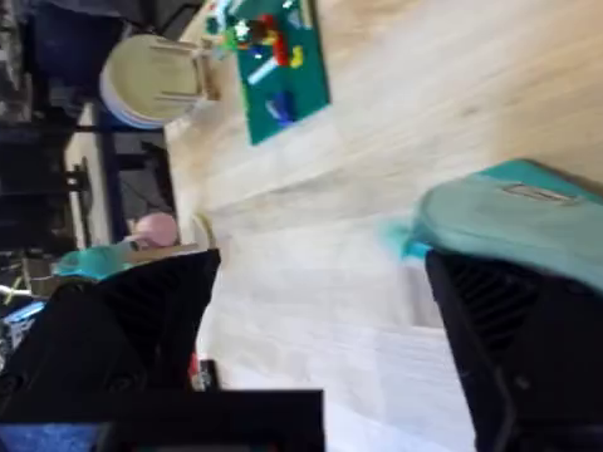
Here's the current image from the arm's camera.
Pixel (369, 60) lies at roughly 0.36 metres from the camera.
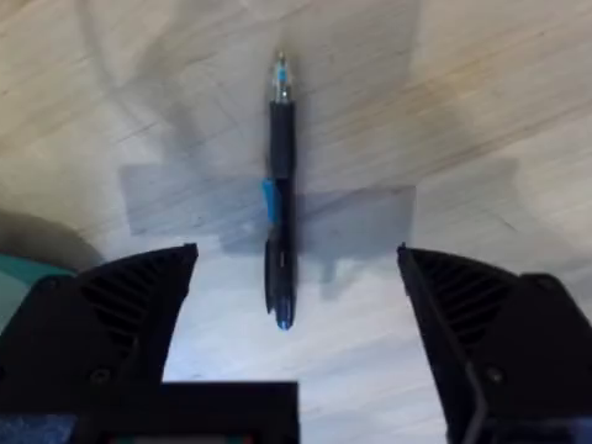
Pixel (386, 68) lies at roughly 0.19 metres from the camera.
